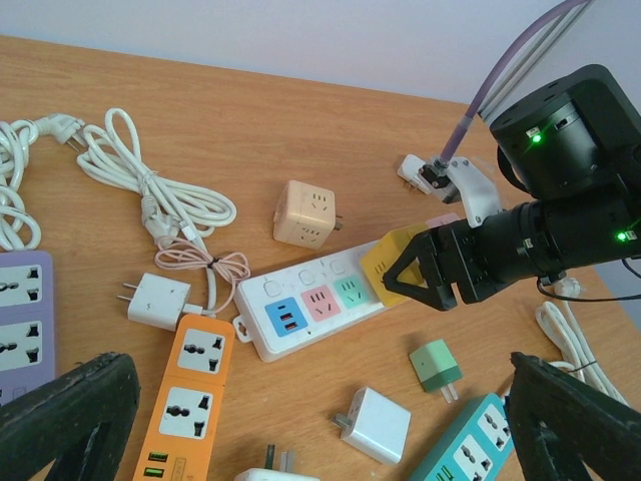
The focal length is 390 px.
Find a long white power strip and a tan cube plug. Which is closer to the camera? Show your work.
Long white power strip: at (292, 306), depth ≈ 38.6 cm
Tan cube plug: at (305, 220), depth ≈ 42.5 cm
Depths: 38.6 < 42.5
Answer: long white power strip
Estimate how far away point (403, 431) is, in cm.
35.7
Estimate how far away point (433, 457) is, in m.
0.360
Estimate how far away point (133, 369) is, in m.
0.096
